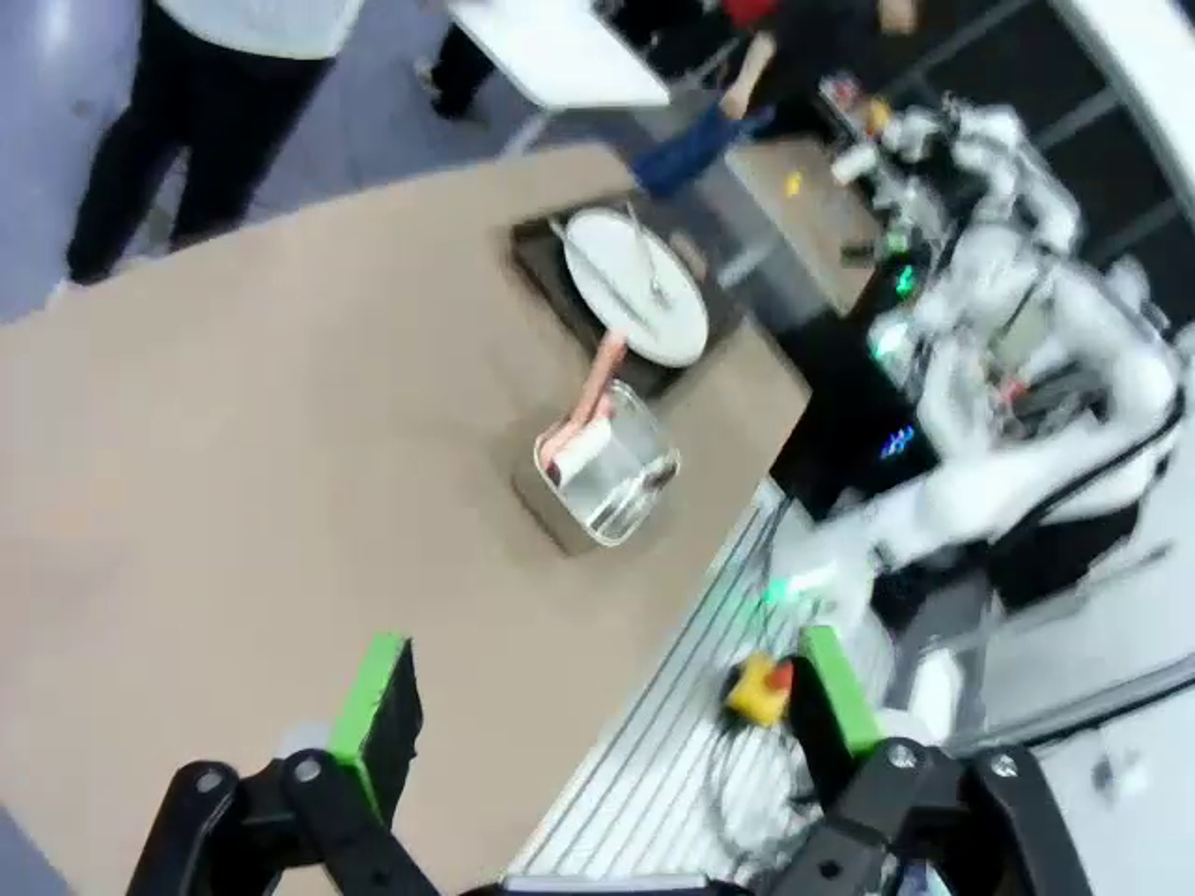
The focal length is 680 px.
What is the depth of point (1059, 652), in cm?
216.1
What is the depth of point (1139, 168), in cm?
307.1
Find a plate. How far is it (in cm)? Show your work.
Pixel: (607, 251)
Edges: (574, 215), (698, 357)
Span in the image = √((698 − 574)² + (357 − 215)²) = 189 px
Real span ≈ 26.4 cm
Depth = focal length × real span ÷ span in the image = 680 × 26.4 ÷ 189 = 95.0 cm
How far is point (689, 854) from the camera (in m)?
0.750
